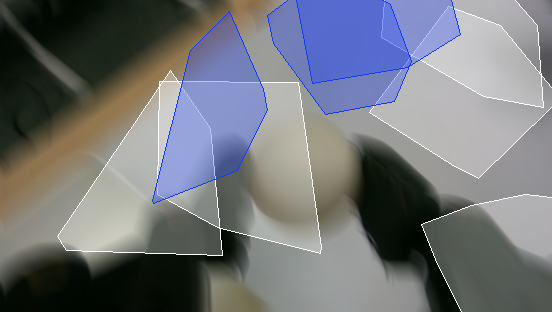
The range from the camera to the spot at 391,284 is 10 inches.
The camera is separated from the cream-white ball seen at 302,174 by 4 inches.
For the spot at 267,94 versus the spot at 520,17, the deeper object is the spot at 520,17.
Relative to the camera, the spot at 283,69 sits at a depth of 16 inches.
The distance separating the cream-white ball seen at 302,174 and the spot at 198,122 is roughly 12 inches.
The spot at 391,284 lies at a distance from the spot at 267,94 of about 10 inches.
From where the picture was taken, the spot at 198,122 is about 14 inches away.
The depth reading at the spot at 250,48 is 17 inches.
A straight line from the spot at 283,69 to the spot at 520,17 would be 15 inches long.
